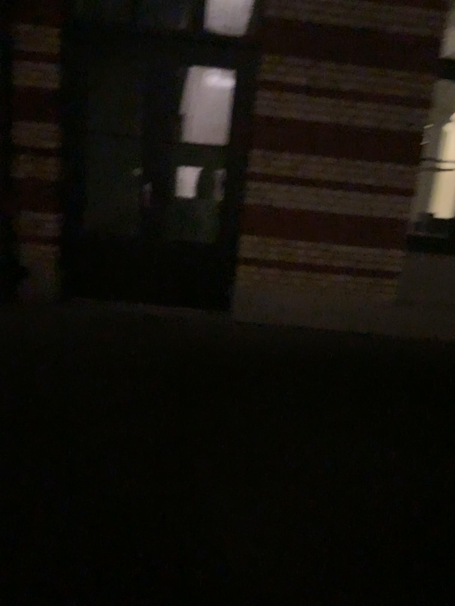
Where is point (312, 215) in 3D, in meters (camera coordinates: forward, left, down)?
(4.68, -0.80, -0.75)

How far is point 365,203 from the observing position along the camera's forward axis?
4664 mm

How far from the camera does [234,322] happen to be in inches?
191

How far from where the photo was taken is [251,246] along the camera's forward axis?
15.6 ft

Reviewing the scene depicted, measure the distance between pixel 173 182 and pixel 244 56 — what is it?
127 centimetres

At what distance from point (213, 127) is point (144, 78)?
745mm

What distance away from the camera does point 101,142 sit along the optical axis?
468 centimetres

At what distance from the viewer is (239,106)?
4.62m

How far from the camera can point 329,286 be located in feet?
15.9

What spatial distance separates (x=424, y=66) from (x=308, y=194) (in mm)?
1449

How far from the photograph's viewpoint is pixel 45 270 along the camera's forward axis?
4.74 meters

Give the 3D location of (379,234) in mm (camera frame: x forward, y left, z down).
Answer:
(4734, -1422, -578)

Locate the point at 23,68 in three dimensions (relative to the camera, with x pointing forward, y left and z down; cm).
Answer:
(428, 171, -192)

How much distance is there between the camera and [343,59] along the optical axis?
4.35 metres

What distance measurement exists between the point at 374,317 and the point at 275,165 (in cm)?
174

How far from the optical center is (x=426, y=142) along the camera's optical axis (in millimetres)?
4551
